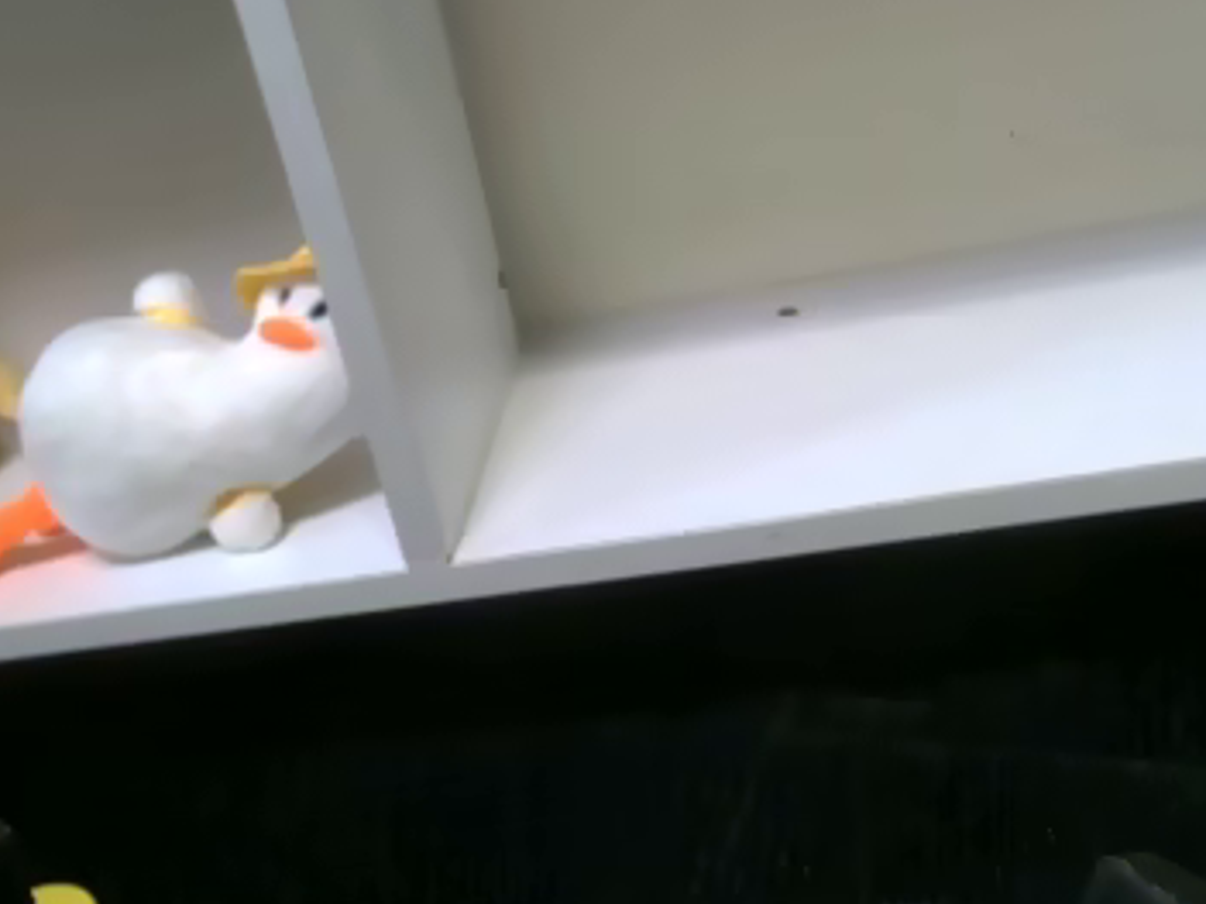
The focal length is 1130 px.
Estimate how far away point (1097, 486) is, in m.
0.29
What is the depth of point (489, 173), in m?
0.45
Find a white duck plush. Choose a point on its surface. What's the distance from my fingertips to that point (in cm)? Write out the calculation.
Where the fingertips would meet: at (570, 851), depth ≈ 9.9 cm
White duck plush: at (180, 421), depth ≈ 33.4 cm
Forward = object depth − fingertip depth = 33.4 − 9.9 = 23.5 cm
Right of the fingertips ≈ -11.5 cm
Down from the fingertips ≈ -5.6 cm
Total distance = √(forward² + right² + down²) = √(23.5² + (-11.5)² + (-5.6)²) = 26.8 cm
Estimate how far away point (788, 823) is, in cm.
32.5
